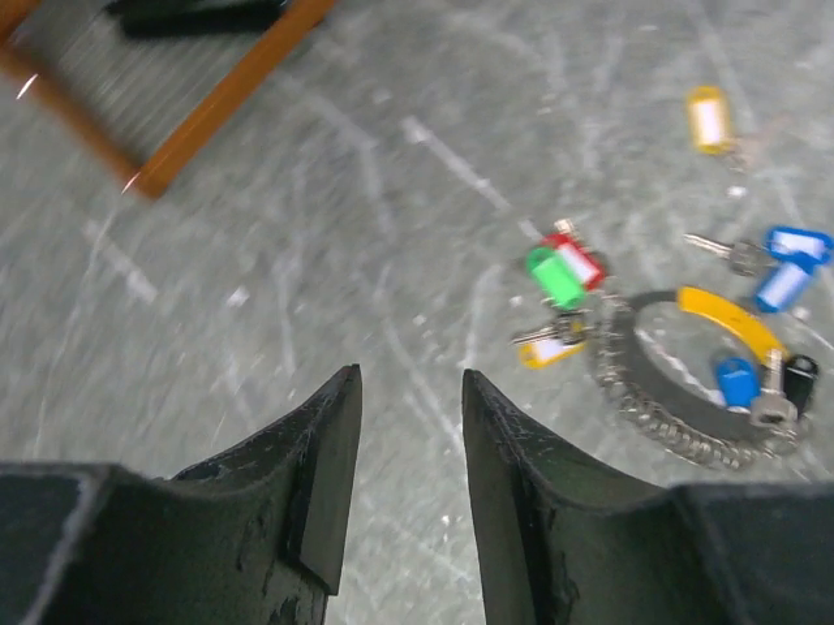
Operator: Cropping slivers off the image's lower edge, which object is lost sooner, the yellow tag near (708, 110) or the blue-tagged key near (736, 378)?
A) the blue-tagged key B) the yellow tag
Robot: A
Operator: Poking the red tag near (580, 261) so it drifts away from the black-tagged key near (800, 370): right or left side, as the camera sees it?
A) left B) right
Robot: B
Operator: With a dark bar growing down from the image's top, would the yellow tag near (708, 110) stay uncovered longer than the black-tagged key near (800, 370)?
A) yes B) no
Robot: B
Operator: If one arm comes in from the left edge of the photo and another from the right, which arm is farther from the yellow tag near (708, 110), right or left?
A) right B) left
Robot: B
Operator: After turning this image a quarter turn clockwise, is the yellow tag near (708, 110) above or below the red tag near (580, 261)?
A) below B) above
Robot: A
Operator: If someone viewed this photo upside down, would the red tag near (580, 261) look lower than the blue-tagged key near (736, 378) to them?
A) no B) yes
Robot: B
